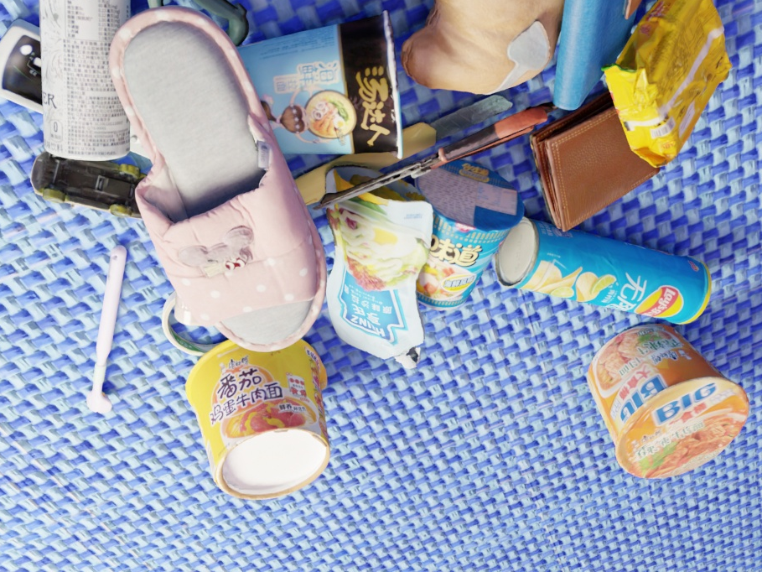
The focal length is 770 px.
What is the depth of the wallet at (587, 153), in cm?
68.6
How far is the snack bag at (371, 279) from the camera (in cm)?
68.4
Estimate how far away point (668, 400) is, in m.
0.797
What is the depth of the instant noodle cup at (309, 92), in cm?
57.4
